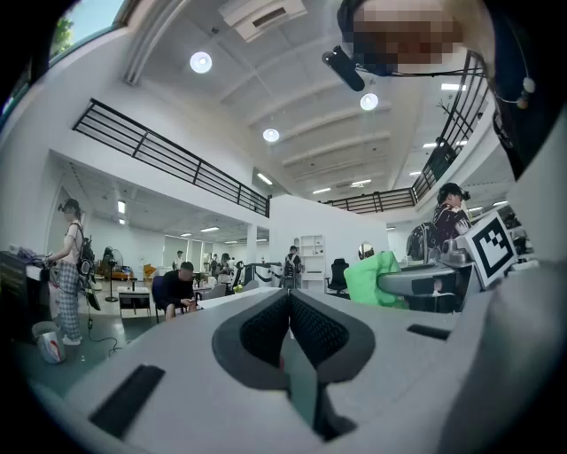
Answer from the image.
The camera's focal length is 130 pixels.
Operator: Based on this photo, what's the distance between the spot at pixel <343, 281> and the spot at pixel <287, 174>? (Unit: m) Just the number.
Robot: 6.04
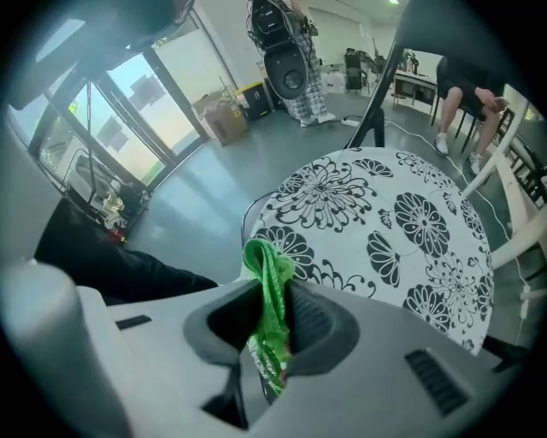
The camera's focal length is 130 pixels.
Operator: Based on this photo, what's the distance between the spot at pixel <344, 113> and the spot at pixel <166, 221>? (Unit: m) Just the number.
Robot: 2.34
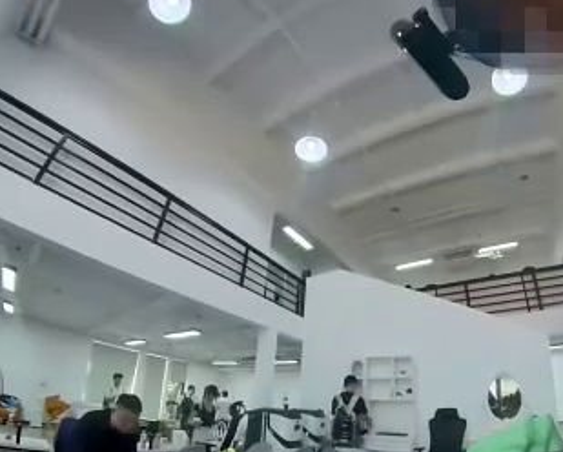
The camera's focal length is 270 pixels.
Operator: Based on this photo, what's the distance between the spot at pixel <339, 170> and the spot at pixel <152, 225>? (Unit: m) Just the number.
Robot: 4.21
